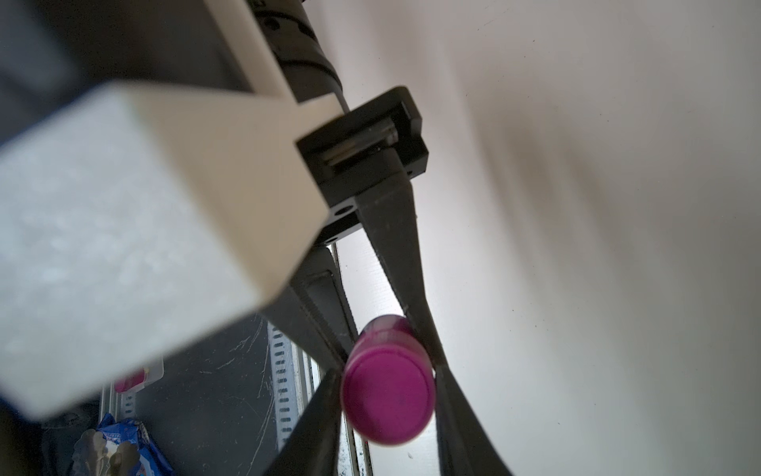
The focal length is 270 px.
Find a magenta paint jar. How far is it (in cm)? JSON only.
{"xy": [387, 385], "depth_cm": 8.4}
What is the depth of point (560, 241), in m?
0.26
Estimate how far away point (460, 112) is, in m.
0.32
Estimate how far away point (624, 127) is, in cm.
25.2
